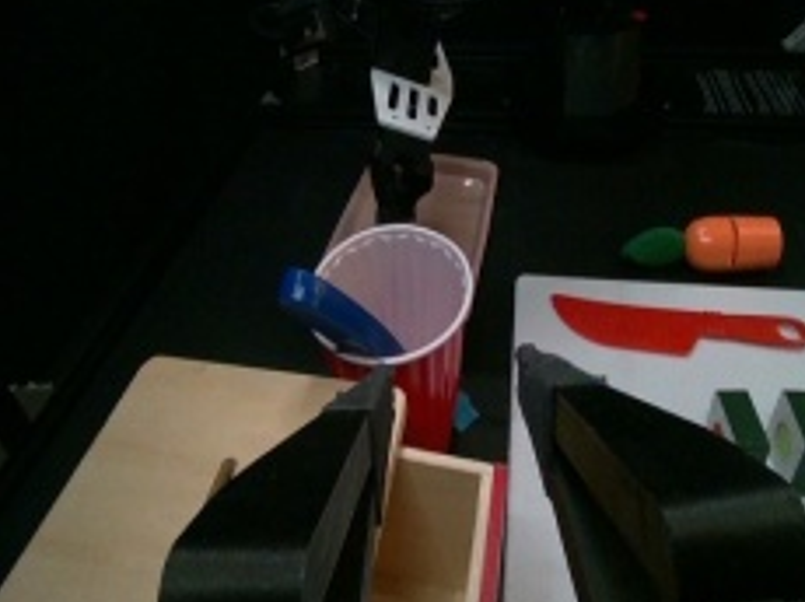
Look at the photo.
how long is the blue knife at (x=313, y=306) actually, not in the image
(in mm) about 61 mm
In three-dimensional space, how far apart are the blue knife at (x=313, y=306) and the wooden box at (x=124, y=540) (mm)? about 102 mm
What's the camera depth reading for the blue knife at (x=313, y=306) (mm)? about 236 mm
